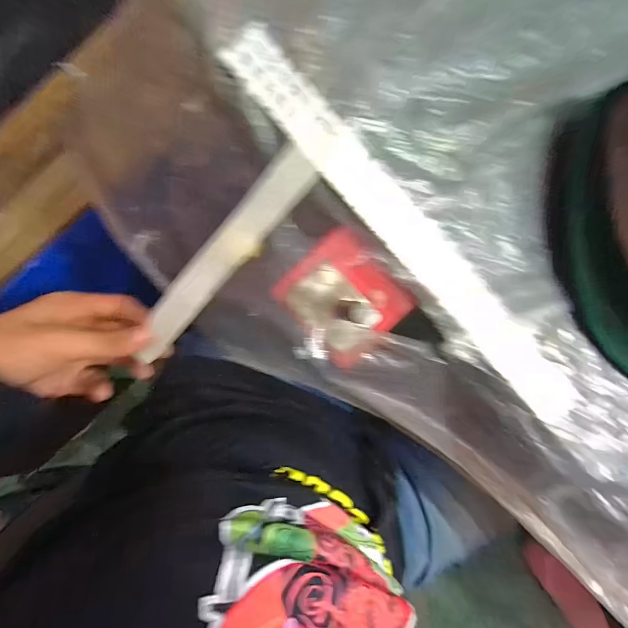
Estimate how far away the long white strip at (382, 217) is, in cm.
23.8
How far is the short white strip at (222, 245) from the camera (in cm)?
25.5
